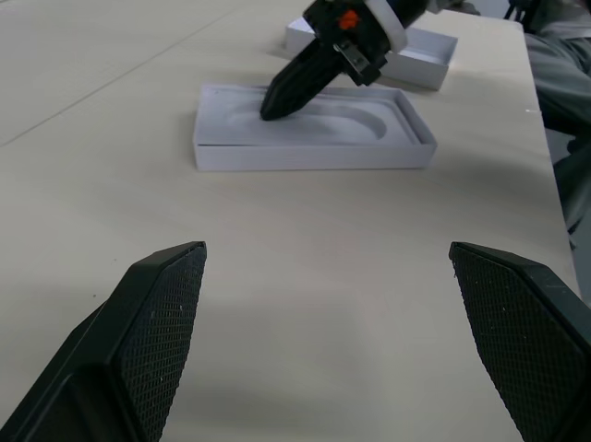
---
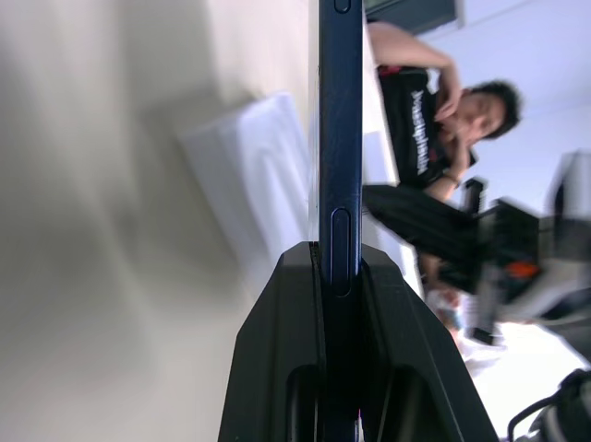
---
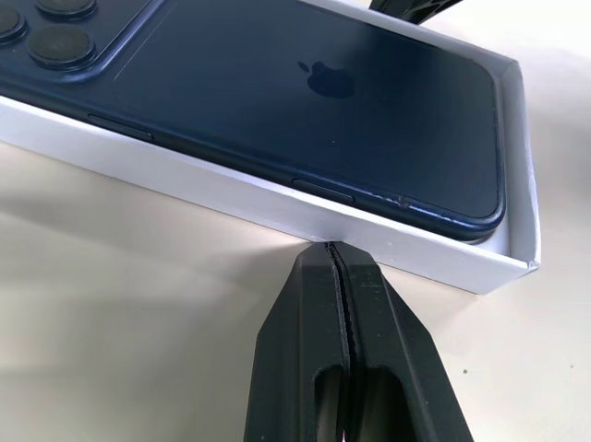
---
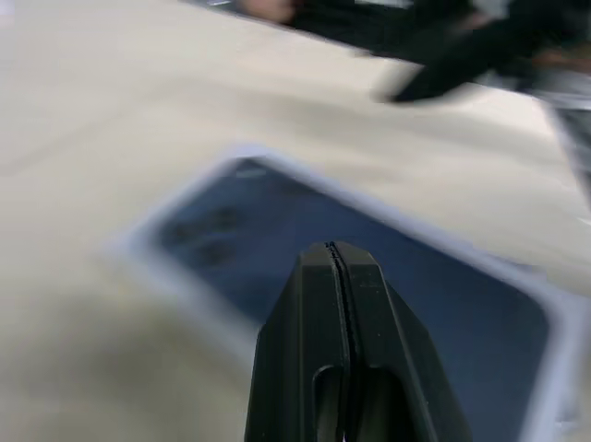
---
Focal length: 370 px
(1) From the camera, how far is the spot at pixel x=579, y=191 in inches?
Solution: 12.9 inches.
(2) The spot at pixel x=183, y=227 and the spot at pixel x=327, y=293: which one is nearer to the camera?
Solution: The spot at pixel x=327, y=293.
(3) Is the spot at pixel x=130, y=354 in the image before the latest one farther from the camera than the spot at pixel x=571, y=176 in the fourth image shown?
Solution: No.
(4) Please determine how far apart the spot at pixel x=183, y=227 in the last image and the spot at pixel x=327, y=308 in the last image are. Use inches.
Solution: 5.5 inches.
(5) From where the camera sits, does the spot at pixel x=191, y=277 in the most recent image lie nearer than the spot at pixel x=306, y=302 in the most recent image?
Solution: No.
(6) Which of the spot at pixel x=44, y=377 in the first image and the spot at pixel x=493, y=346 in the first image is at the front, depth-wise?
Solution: The spot at pixel x=44, y=377 in the first image.
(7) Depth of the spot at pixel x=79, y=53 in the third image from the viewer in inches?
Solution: 3.8 inches.
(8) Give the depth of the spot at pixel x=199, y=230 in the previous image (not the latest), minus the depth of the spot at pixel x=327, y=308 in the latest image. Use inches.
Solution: 1.4 inches.
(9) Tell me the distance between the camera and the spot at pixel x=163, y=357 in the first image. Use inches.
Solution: 2.8 inches.
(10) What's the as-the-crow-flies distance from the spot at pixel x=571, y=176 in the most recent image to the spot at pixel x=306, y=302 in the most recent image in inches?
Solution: 15.4 inches.
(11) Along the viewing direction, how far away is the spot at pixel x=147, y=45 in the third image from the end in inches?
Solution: 5.7 inches.
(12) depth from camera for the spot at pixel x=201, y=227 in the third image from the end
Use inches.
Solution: 6.2 inches.
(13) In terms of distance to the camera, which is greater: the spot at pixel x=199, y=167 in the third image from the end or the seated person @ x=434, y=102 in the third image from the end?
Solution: The seated person @ x=434, y=102 in the third image from the end.
